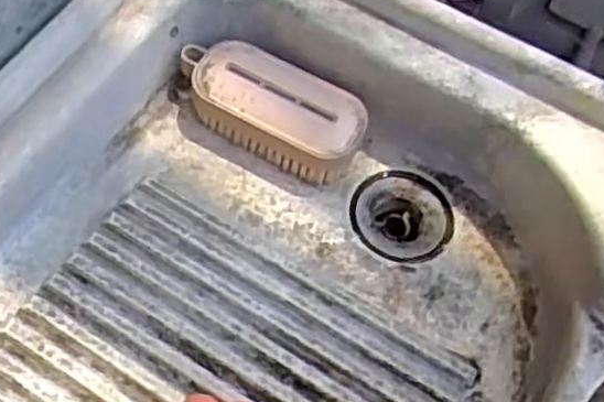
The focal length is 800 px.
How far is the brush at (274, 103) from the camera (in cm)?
55.3
